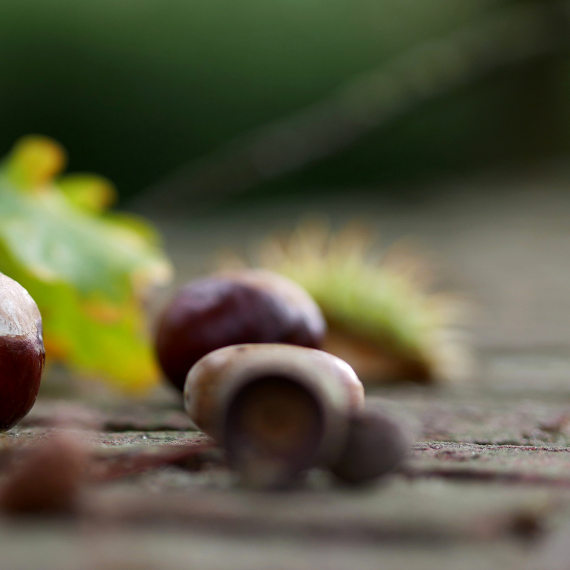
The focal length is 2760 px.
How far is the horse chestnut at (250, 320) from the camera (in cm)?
48.8
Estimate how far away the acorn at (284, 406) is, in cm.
40.2
